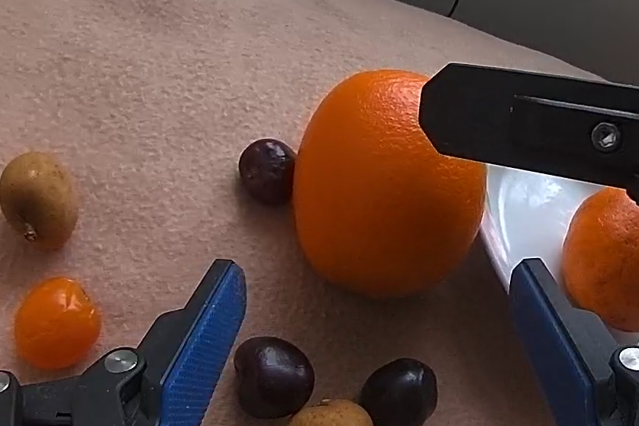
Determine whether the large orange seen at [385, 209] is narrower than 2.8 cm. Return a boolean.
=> false
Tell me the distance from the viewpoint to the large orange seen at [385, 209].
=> about 13.1 cm
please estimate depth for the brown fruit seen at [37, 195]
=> about 10.8 cm
